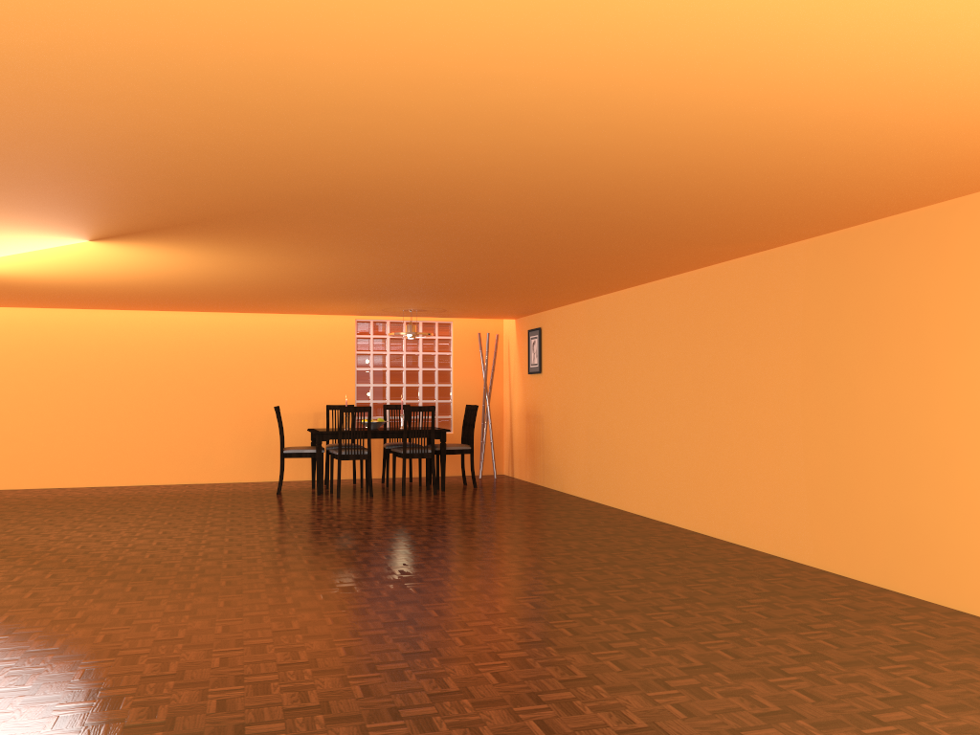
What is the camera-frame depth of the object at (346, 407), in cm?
792.3
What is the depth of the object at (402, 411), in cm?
815.7
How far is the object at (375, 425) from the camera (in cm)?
807.1
